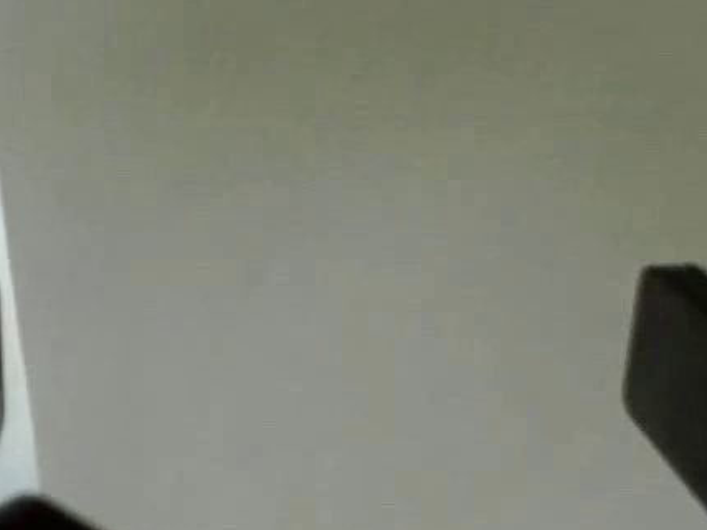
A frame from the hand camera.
Question: depth of the spot at (616, 52)
Reply in plain English.
Answer: The spot at (616, 52) sits about 74.5 cm away.

Question: Calculate the distance from the spot at (261, 459) to the spot at (616, 52). Reply in plain English.
Answer: I'd say 31.6 cm.

Question: What depth would a depth sensor at the camera report for the spot at (598, 430)? Reply in plain English.
Answer: That's 66.5 cm.

Question: How far is the spot at (542, 198) located from the spot at (598, 430)? Reply in plain English.
Answer: Estimated: 12.9 cm.

Question: How much is the distance from the spot at (468, 281) to the spot at (91, 4)? Reply in plain English.
Answer: About 28.0 cm, straight-line.

